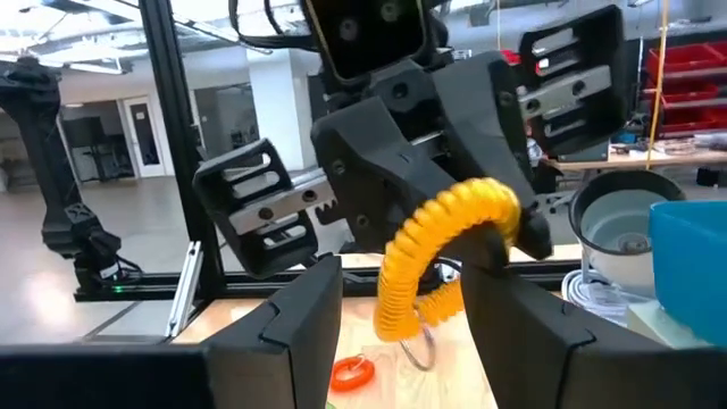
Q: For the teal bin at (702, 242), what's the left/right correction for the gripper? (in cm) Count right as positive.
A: 17.8
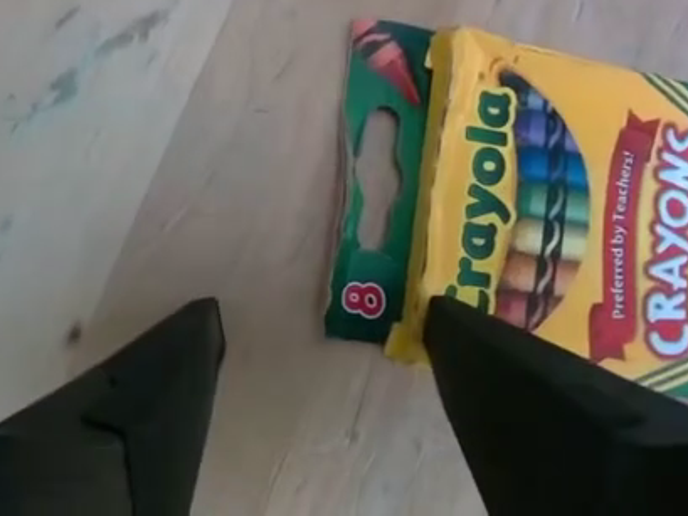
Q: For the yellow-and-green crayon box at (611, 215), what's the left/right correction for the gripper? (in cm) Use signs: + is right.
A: 6.3
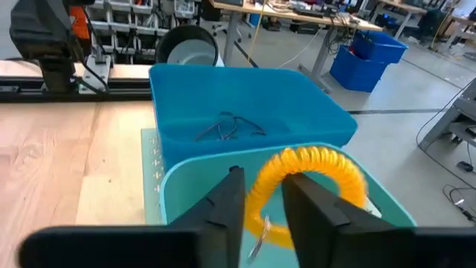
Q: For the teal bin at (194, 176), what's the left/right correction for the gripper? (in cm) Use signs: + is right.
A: -4.2
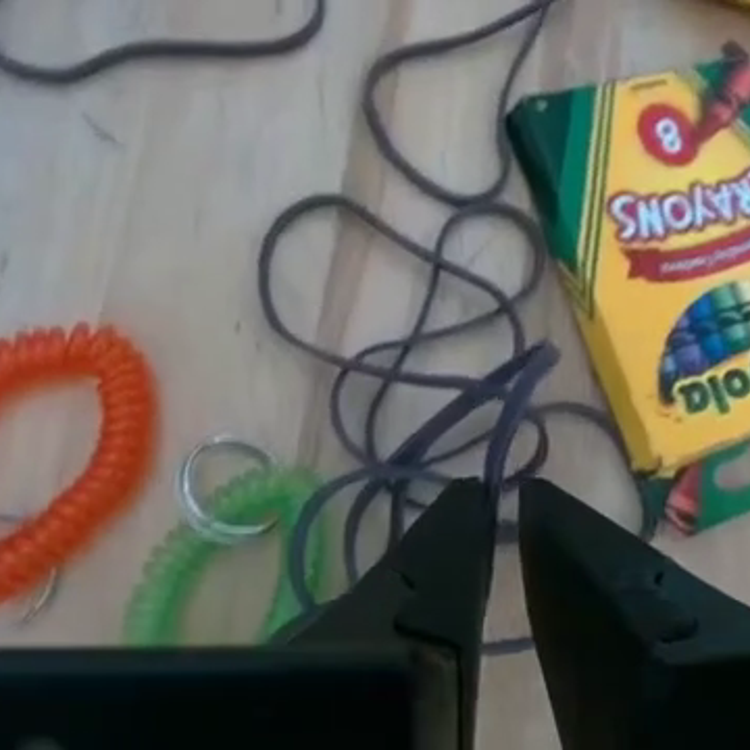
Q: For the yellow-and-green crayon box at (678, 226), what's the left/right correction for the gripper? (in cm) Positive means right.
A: 4.8
